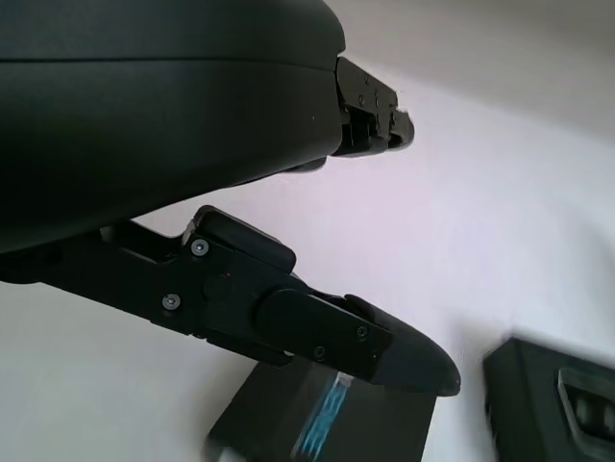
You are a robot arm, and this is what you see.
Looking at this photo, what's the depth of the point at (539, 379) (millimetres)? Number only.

206

